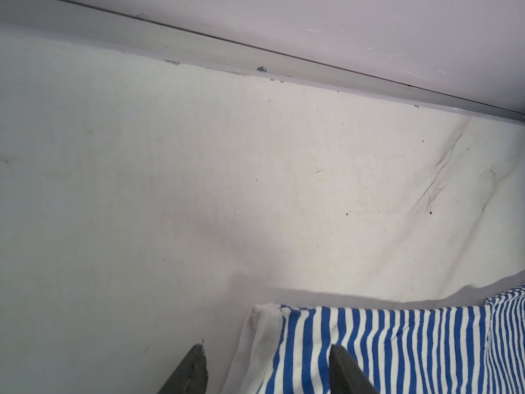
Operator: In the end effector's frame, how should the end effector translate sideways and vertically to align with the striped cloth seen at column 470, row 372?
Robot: 13.7 cm right, 7.9 cm down
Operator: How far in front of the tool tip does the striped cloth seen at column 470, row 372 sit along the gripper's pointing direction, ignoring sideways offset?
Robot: 4.6 cm
